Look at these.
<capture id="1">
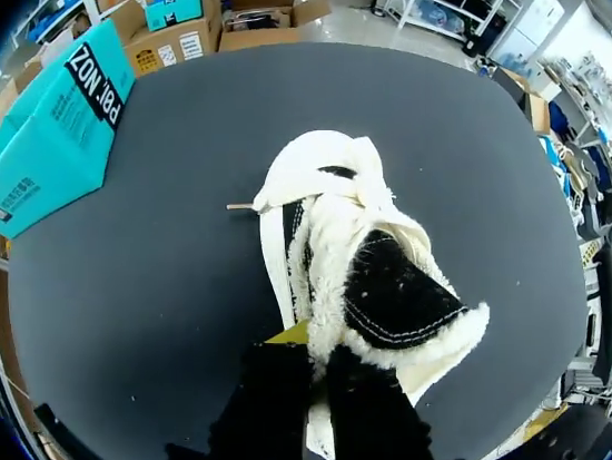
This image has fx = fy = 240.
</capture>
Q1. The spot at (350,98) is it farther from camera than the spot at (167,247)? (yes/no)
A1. yes

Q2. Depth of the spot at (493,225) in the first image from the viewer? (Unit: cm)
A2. 22.5 cm

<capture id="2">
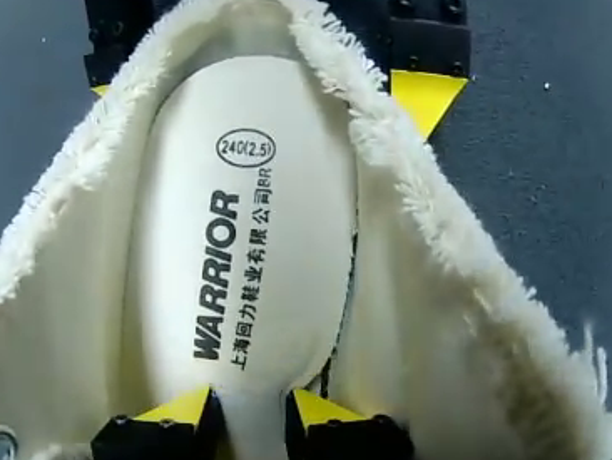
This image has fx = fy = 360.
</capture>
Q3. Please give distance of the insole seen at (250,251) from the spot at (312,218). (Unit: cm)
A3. 1.8 cm

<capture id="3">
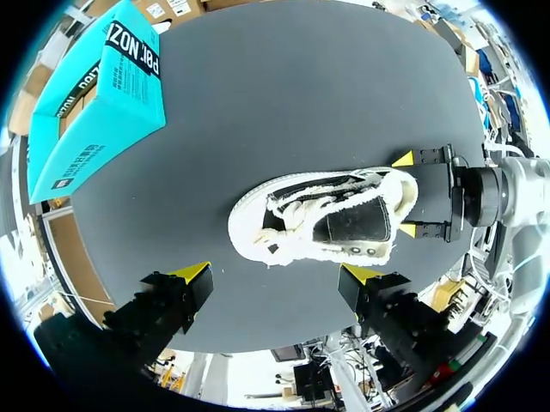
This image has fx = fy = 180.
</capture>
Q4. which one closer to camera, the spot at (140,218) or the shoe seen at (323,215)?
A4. the shoe seen at (323,215)

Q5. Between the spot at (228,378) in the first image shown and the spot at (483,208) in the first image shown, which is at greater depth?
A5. the spot at (483,208) in the first image shown

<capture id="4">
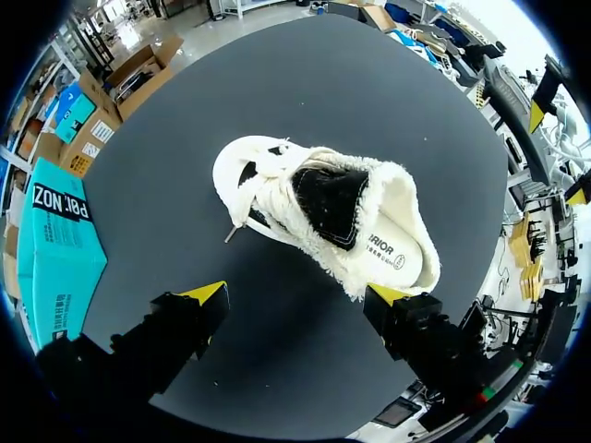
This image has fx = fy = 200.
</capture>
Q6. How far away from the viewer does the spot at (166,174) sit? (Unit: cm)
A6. 21.8 cm

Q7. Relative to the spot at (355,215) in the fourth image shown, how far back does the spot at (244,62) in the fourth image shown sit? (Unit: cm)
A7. 18.3 cm

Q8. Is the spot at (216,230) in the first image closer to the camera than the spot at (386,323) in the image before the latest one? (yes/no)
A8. no

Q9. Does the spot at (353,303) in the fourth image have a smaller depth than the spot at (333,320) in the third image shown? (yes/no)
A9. yes

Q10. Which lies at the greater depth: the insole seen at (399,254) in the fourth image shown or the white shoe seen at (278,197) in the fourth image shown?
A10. the insole

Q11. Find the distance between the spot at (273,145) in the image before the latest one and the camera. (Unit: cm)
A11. 23.1 cm

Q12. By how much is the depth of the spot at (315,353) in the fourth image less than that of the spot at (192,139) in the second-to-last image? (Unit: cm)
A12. 4.1 cm

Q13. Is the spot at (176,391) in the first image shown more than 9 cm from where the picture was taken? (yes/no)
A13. yes

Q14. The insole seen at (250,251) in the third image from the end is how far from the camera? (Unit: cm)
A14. 9.2 cm

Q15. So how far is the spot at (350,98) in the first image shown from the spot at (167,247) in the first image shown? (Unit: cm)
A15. 27.1 cm

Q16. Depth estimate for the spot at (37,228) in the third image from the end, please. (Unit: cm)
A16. 5.3 cm

